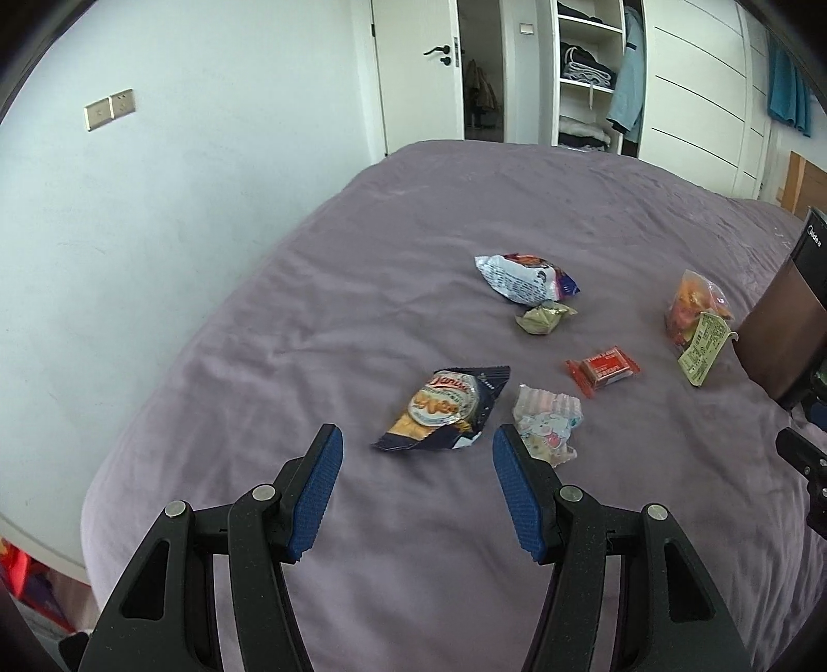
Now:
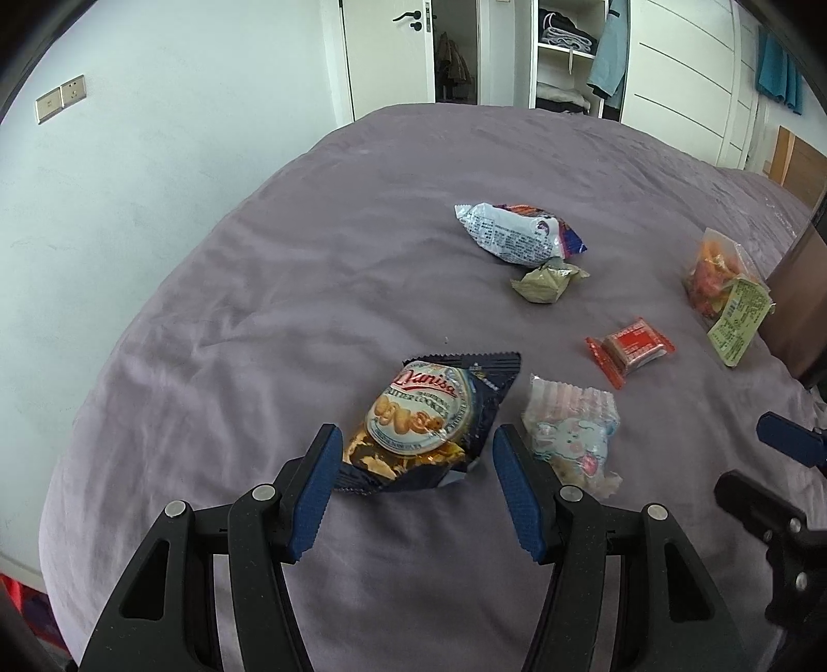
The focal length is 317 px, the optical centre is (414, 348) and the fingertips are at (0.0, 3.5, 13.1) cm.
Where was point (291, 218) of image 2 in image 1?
[341, 255]
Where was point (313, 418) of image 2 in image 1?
[371, 407]
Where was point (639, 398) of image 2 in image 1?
[607, 407]
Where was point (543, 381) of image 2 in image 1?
[528, 388]
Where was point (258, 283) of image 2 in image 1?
[318, 307]
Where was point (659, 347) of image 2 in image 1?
[626, 368]
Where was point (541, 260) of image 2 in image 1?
[538, 302]
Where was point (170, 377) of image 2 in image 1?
[251, 374]
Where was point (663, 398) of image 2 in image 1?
[628, 408]
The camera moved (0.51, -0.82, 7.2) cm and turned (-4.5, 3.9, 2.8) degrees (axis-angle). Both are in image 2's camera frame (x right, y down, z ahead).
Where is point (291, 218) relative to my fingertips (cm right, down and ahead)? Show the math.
In image 1: (341, 255)
Lens distortion: too large to triangulate
Depth ≈ 27.7 cm
Right of the camera ≈ -12.1 cm
Down from the camera ≈ -12.7 cm
From the fingertips = (right, down, depth) − fingertips = (-12.1, -12.7, 27.7) − (0.0, 3.5, 13.1) = (-12.1, -16.2, 14.6) cm
Between the fingers? no
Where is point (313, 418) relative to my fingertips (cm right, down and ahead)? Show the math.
In image 1: (371, 407)
Lens distortion: too large to triangulate
Depth ≈ 14.8 cm
Right of the camera ≈ -5.0 cm
Down from the camera ≈ 3.4 cm
From the fingertips = (right, down, depth) − fingertips = (-5.0, 3.4, 14.8) − (0.0, 3.5, 13.1) = (-5.0, -0.1, 1.7) cm
Between the fingers? no
